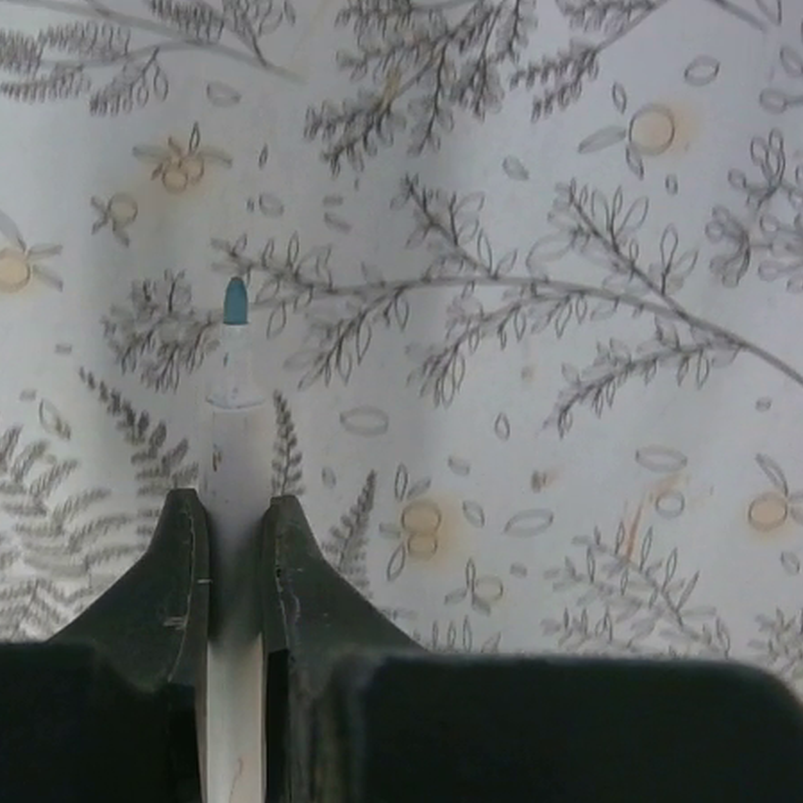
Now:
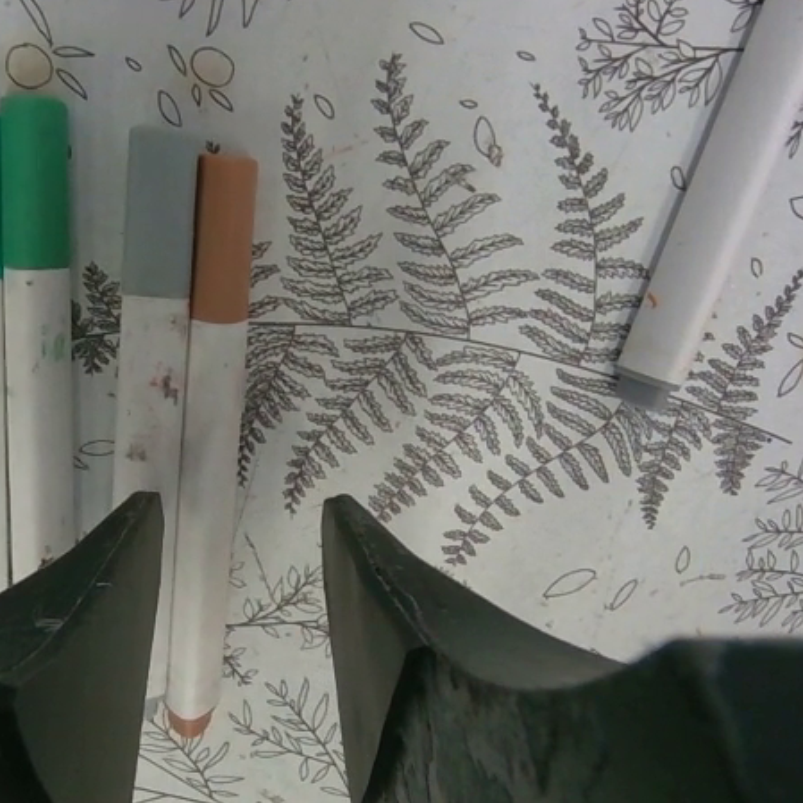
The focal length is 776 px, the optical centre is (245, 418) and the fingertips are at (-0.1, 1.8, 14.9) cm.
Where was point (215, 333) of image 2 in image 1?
out of view
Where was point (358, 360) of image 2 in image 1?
[4, 606]
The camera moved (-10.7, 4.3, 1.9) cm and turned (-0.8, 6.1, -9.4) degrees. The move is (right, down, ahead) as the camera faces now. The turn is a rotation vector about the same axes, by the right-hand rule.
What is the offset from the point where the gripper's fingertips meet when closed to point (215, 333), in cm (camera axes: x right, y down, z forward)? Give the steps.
Match in image 1: out of view, so can't triangulate
Estimated depth ~ 14.7 cm
Right of the camera = (x - centre x) * depth / focal length = (215 - 245) * 14.7 / 776 = -0.6 cm
Down from the camera = (y - centre y) * depth / focal length = (333 - 418) * 14.7 / 776 = -1.6 cm
From the fingertips = (right, down, depth) - fingertips = (-0.6, -1.6, 14.7) - (-0.1, 1.8, 14.9) = (-0.5, -3.4, -0.2) cm
Is that point where the fingertips would close? no
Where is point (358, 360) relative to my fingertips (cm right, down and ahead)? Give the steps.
Match in image 1: (4, 606)
Lens distortion: small
With the camera's turn undone = (4, 606) rotated by (0.8, -6.1, 9.4) degrees = (-117, 552)
Shift in x = -117 - 358 = -475 px
Pixels from centre = -117 - 245 = -362 px
Depth = (focal length * move right - pixels from centre * move ahead) / shift = (776 * (-10.7) - (-362) * 1.9) / (-475) = (-8303.2 - (-687.8)) / (-475) = -7615.4 / (-475) = 16.0 cm
Right of the camera = (x - centre x) * depth / focal length = (358 - 245) * 16.0 / 776 = 2.3 cm
Down from the camera = (y - centre y) * depth / focal length = (360 - 418) * 16.0 / 776 = -1.2 cm
From the fingertips = (right, down, depth) - fingertips = (2.3, -1.2, 16.0) - (-0.1, 1.8, 14.9) = (2.4, -3.0, 1.1) cm
Is that point where the fingertips would close? no
